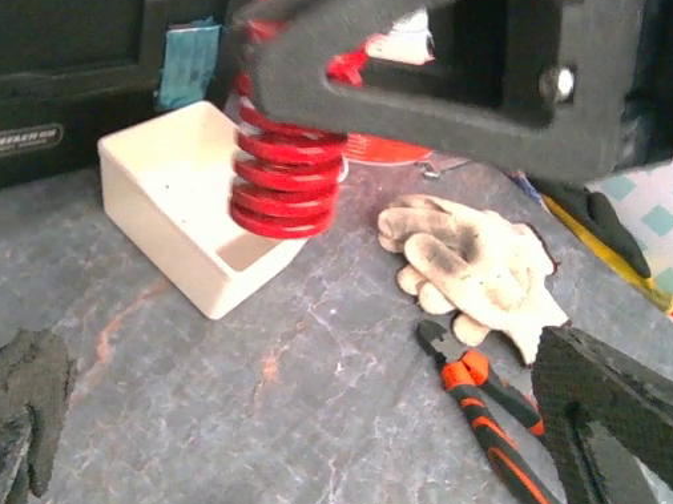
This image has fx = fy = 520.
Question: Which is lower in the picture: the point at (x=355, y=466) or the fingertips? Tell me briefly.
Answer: In the picture, the point at (x=355, y=466) appears lower than the fingertips.

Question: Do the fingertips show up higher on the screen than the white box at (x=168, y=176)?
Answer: No.

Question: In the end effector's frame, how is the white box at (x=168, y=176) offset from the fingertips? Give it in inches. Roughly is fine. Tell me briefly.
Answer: Move 5 in left, 4 in down and 14 in forward.

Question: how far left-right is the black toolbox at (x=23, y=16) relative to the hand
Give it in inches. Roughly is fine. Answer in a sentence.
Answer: For the fingers to line up with the black toolbox at (x=23, y=16), the hand should shift 7 in left.

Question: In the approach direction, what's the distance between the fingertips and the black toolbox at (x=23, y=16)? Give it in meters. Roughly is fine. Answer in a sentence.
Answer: In the pointing direction, the distance still to close between the jaws and the black toolbox at (x=23, y=16) is 0.25 m.

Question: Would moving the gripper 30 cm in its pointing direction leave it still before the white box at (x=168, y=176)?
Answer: Yes

